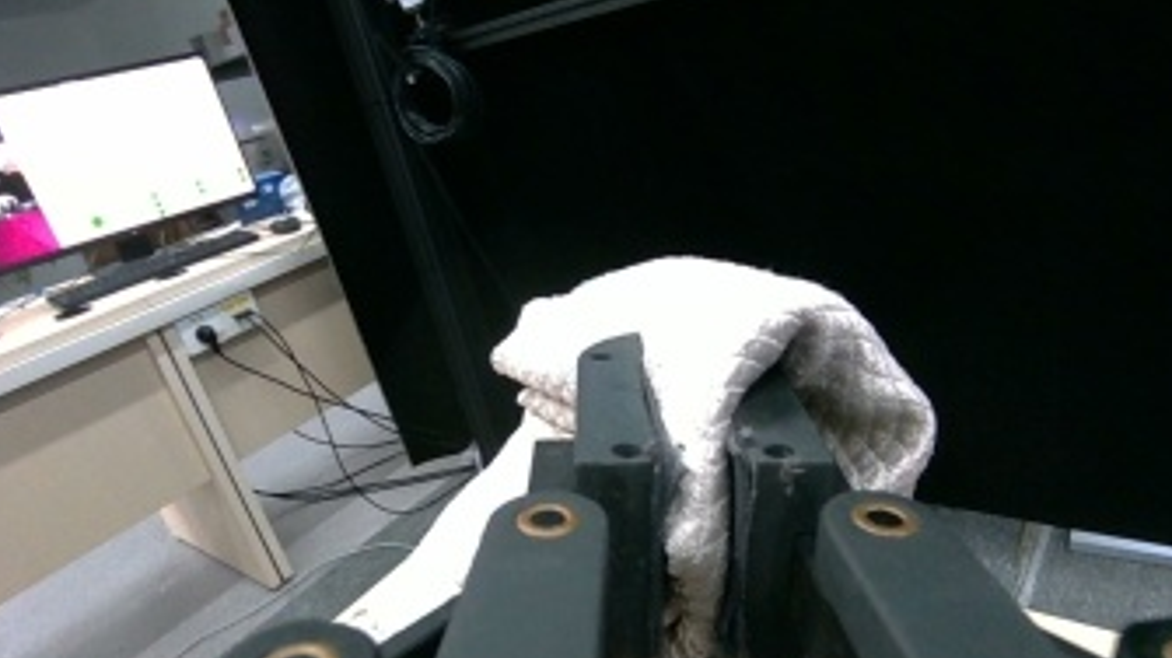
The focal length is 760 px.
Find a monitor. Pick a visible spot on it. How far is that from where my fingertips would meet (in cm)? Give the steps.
Where the fingertips would meet: pixel (672, 398), depth ~ 11.4 cm
Monitor: pixel (71, 162), depth ~ 170.1 cm
Ahead = object depth - fingertip depth = 170.1 - 11.4 = 158.7 cm
Right of the fingertips ~ -122.1 cm
Down from the fingertips ~ -42.7 cm
Distance = sqrt(ahead**2 + right**2 + down**2) = sqrt(158.7**2 + (-122.1)**2 + (-42.7)**2) = 204.7 cm
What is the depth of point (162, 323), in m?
1.532
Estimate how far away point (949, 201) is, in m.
1.050
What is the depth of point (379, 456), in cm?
225.0
